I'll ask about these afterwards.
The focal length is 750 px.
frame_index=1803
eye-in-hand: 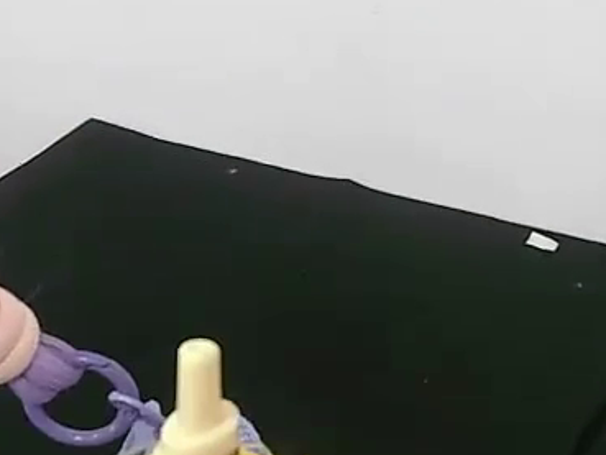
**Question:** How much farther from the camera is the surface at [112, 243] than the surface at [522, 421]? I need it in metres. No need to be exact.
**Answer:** Relative to the surface at [522, 421], the surface at [112, 243] is further back by 0.10 m.

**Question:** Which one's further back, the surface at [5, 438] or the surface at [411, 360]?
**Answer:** Measured from the camera, the farther of the surface at [5, 438] and the surface at [411, 360] is the surface at [411, 360].

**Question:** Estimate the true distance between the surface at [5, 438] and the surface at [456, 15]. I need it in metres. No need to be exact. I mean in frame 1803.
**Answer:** The distance of the surface at [5, 438] from the surface at [456, 15] is about 0.41 m.

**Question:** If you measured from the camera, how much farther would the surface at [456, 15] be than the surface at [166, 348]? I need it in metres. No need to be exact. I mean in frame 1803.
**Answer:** Depth-wise, the surface at [456, 15] exceeds the surface at [166, 348] by 0.11 m.

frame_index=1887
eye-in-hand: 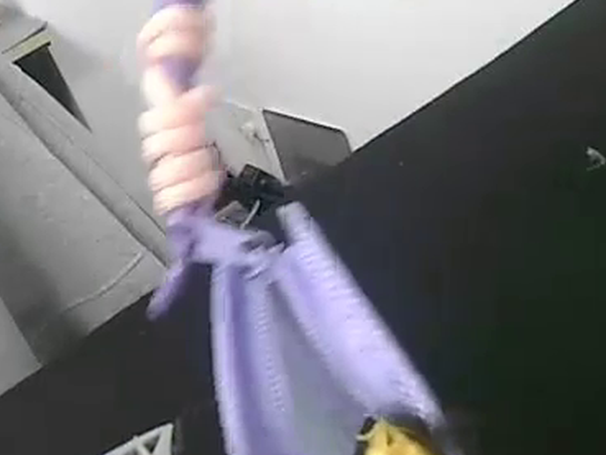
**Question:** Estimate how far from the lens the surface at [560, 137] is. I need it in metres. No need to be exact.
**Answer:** The camera sees the surface at [560, 137] at a depth of 0.49 m.

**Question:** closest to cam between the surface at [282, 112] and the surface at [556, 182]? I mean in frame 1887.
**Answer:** From the camera's viewpoint, the closer of the surface at [282, 112] and the surface at [556, 182] is the surface at [556, 182].

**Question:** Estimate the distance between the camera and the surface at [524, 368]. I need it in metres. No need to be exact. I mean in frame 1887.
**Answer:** The surface at [524, 368] sits 0.38 m from the camera.

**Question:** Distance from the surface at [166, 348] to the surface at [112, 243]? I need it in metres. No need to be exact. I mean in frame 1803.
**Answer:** The straight-line distance between the surface at [112, 243] and the surface at [166, 348] is 0.11 m.

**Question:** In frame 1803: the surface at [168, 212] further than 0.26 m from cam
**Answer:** Yes.

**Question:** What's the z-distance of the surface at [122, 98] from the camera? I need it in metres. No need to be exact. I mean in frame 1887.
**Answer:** In camera coordinates, the surface at [122, 98] has a depth of 2.05 m.

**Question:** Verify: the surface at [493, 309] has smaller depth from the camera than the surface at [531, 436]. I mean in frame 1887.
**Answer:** No.

